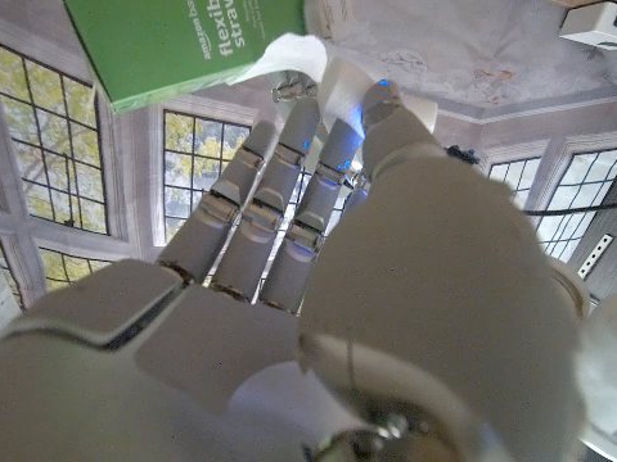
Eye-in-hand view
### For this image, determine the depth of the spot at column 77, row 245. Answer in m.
0.606 m

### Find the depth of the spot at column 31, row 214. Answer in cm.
56.9 cm

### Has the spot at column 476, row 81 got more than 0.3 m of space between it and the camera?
Yes

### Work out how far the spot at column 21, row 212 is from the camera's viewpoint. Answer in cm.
56.5 cm

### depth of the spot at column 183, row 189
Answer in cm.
58.4 cm

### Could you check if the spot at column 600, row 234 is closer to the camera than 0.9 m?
No

